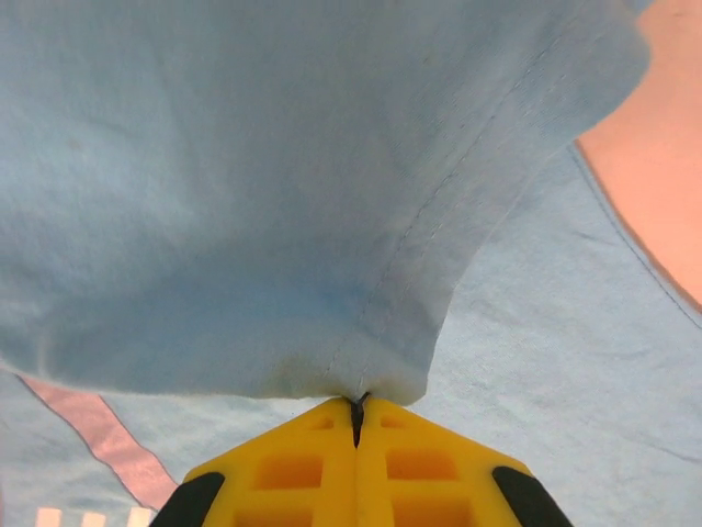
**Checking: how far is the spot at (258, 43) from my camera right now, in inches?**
3.8 in

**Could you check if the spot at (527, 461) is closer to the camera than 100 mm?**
No

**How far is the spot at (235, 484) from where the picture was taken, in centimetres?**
6.0 cm

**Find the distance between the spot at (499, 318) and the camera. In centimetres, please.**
14.0 cm

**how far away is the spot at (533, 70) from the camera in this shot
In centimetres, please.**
11.0 cm

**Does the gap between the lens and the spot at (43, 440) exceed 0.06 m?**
Yes

